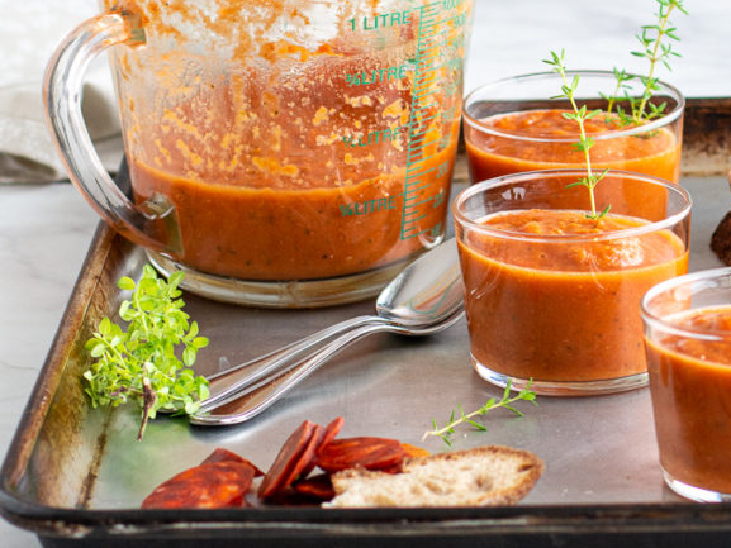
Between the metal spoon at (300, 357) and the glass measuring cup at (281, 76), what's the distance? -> ~0.101 meters
